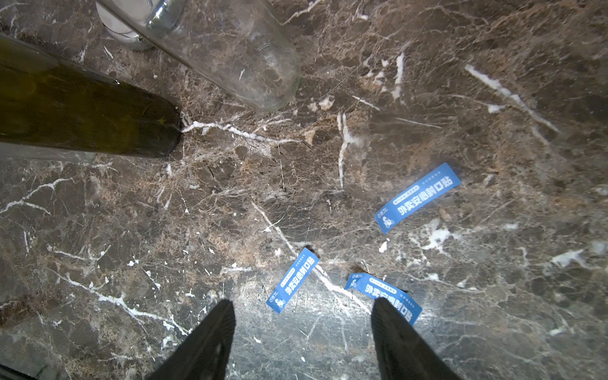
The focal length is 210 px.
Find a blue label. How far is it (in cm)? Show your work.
Position in the image: (440, 181)
Edge pixels: (409, 187), (422, 206)
Apparent size = √((422 − 409)² + (206 − 187)²) = 23 px
Real size ≈ 2.0 cm
Distance = focal length × real size ÷ apparent size = 210 × 2.0 ÷ 23 = 18.3 cm
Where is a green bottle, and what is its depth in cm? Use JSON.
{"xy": [66, 107], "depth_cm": 17.3}
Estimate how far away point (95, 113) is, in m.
0.192
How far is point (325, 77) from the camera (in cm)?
22.1
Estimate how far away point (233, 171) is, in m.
0.257
